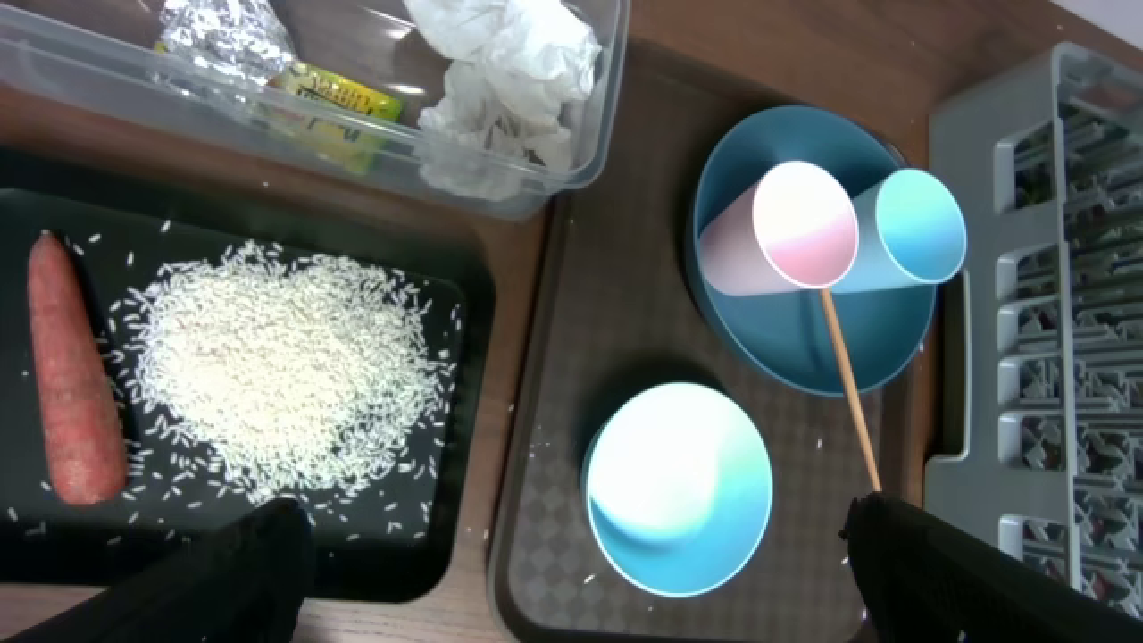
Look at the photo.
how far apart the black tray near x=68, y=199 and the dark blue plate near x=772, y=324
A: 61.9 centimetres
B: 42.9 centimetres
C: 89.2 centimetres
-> B: 42.9 centimetres
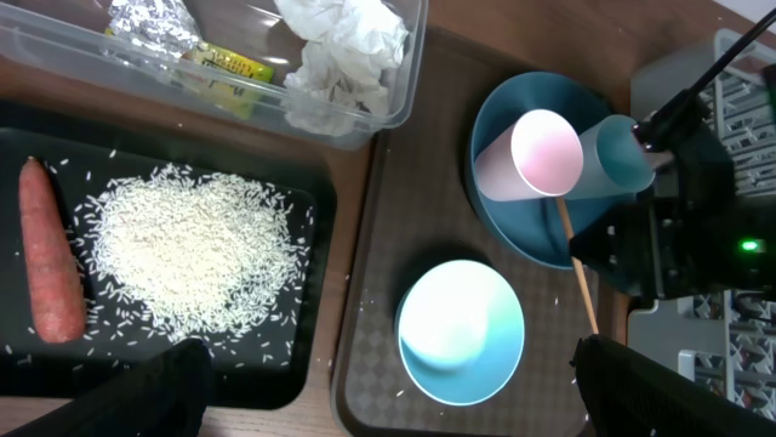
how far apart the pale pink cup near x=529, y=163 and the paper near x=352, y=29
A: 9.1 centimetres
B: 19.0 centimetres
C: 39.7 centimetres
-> B: 19.0 centimetres
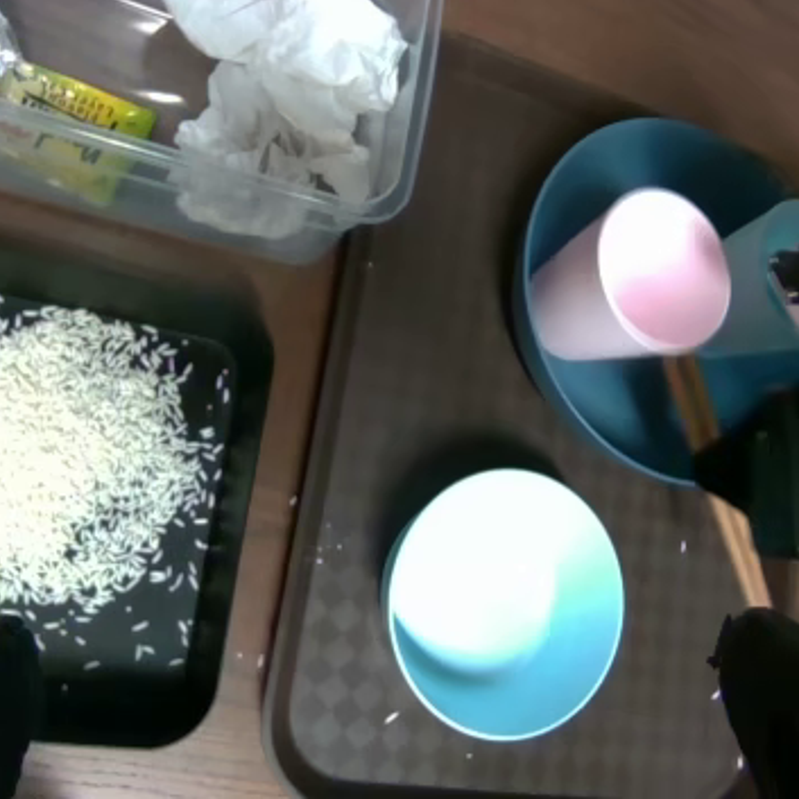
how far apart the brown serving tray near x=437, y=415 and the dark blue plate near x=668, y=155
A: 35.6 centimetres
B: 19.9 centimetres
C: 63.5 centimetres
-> B: 19.9 centimetres
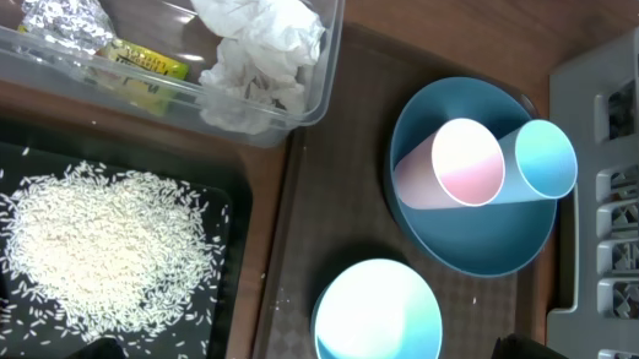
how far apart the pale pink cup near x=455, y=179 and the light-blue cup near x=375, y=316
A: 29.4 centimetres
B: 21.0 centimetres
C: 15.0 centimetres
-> C: 15.0 centimetres
